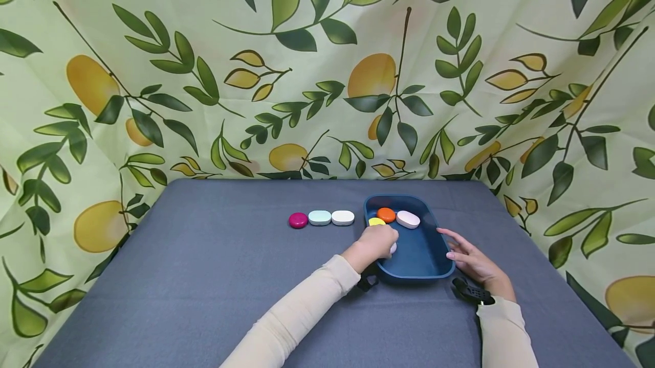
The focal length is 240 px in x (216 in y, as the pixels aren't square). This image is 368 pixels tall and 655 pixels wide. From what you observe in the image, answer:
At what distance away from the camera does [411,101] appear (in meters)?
0.577

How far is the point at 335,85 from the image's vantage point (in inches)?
19.76

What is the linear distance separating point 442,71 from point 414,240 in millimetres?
438

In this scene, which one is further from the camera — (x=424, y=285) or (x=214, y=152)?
(x=214, y=152)

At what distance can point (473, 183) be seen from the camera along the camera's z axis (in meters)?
0.765

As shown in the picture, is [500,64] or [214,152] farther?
[214,152]

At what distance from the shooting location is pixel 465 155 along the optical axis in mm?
666

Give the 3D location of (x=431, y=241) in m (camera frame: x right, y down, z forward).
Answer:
(0.257, 0.156, 0.580)

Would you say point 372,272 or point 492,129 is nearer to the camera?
point 372,272

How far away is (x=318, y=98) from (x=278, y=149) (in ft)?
0.661

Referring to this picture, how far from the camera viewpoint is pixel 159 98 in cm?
56.6

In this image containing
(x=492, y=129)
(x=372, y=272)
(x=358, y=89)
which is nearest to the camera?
(x=372, y=272)

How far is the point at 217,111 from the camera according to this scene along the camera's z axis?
574 mm

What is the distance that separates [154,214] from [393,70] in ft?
2.315

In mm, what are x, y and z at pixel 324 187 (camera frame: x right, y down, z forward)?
(-4, 11, 736)

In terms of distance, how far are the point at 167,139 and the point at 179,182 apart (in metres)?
0.159

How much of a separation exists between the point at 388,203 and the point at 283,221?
28.6 centimetres

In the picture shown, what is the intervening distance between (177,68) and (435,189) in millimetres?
754

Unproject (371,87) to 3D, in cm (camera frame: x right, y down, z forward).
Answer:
(9.8, -23.5, 51.5)

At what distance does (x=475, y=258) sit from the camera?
467 millimetres

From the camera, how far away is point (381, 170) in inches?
29.17

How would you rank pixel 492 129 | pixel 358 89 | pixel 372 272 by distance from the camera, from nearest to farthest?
pixel 372 272, pixel 358 89, pixel 492 129

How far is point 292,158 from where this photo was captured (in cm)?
67.9
